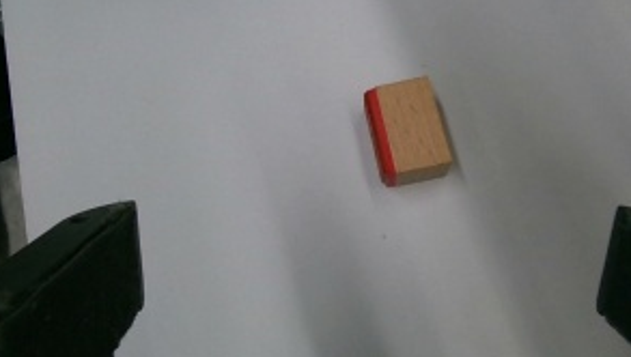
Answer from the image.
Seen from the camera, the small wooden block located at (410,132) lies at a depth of 167 millimetres.
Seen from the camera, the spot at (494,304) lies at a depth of 160 millimetres.
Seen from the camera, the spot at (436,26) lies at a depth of 198 millimetres.
